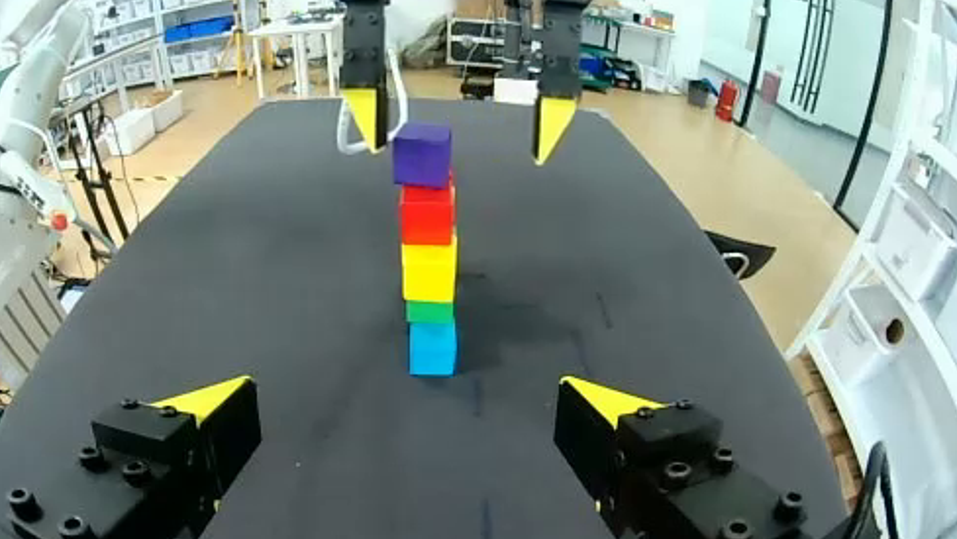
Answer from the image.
Estimate the red cube near 424,204's real width, not how big it looks in the image. No need to be exact. Reply in plain English. I'd estimate 3 centimeters.
What's the depth of the purple cube near 420,146 in this frame? No need to be exact. Reply in plain English. Around 22 centimeters.
Let me know the depth of the red cube near 424,204. No need to be exact. Reply in plain English. 23 centimeters, roughly.
